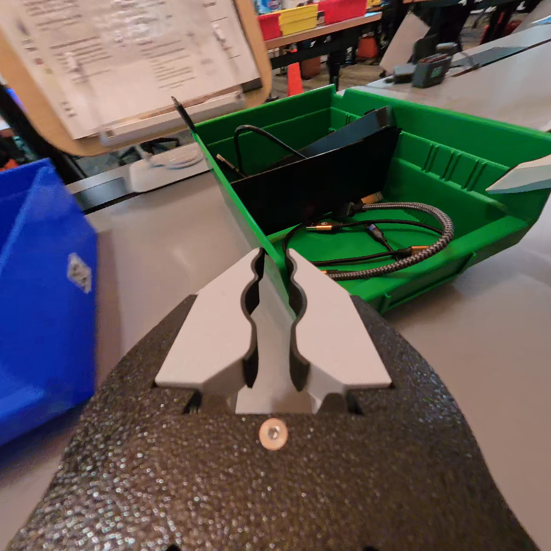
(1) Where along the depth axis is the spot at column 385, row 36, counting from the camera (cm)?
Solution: Roughly 394 centimeters
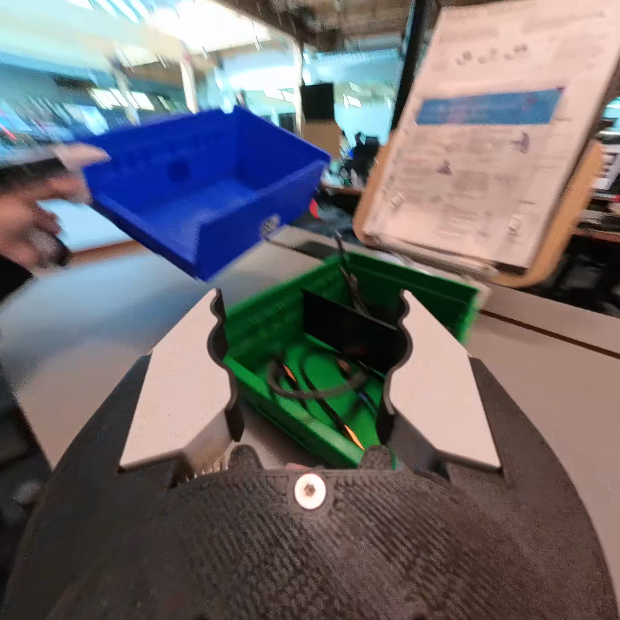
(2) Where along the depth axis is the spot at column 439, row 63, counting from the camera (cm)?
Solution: Roughly 49 centimeters
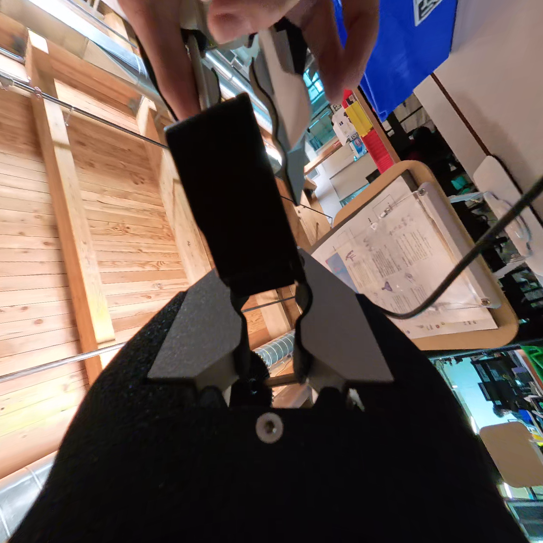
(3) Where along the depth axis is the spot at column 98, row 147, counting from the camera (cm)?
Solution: Roughly 298 centimeters
